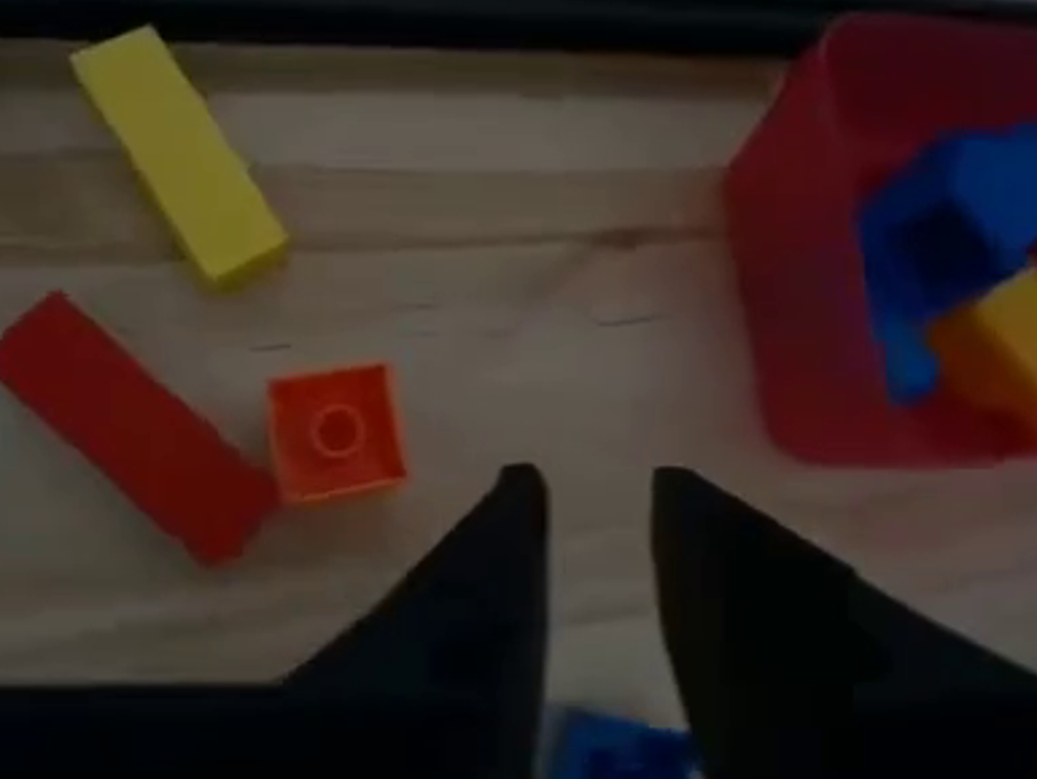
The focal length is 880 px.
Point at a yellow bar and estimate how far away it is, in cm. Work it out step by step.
Position in the image: (184, 152)
Edge pixels: (110, 40), (252, 269)
Apparent span = sqrt((252 - 110)^2 + (269 - 40)^2) = 269 px
True span: about 7.4 cm
Depth = focal length * true span / apparent span = 880 * 7.4 / 269 = 24.2 cm
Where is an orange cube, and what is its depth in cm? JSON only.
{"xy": [332, 438], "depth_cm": 21.9}
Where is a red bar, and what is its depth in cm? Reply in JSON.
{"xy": [133, 427], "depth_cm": 21.2}
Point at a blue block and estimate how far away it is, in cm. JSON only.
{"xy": [618, 769], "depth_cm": 23.1}
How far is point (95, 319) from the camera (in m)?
0.230
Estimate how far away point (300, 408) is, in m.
0.217
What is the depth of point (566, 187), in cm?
27.8
